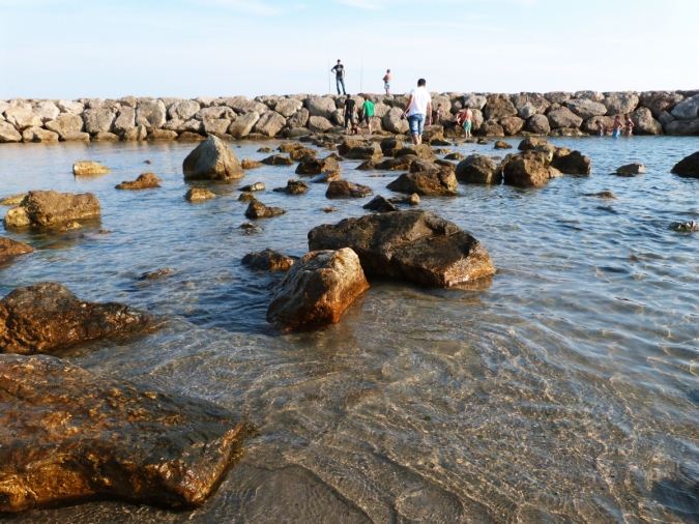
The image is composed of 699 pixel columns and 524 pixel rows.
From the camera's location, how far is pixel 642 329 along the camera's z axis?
182 inches

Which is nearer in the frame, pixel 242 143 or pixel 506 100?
pixel 242 143

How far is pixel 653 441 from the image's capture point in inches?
123

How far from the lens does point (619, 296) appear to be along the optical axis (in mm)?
5395

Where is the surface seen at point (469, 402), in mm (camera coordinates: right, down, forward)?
(802, 937, 3520)

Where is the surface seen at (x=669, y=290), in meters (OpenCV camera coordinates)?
(3.36, 0.30, 5.53)

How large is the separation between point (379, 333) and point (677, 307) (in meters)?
2.93

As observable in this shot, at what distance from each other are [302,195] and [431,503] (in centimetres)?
1002

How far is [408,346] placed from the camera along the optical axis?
4.35 m

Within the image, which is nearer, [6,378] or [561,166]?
[6,378]

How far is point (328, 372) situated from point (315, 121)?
91.9 ft

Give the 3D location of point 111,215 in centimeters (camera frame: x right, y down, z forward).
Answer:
(-461, -89, 1019)

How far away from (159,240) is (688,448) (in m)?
7.27

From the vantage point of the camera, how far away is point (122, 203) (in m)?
11.5

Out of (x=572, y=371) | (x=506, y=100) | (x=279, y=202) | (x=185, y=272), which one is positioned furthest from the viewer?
(x=506, y=100)

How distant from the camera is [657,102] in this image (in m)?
31.5

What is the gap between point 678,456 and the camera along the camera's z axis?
2.98 meters

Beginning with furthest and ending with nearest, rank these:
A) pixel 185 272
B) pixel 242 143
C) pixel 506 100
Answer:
pixel 506 100 > pixel 242 143 > pixel 185 272

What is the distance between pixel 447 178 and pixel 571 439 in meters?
9.29

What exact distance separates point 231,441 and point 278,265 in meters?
3.57

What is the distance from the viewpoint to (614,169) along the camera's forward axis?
1603cm

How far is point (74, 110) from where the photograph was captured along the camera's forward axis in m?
31.4

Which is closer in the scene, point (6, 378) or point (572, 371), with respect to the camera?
point (6, 378)
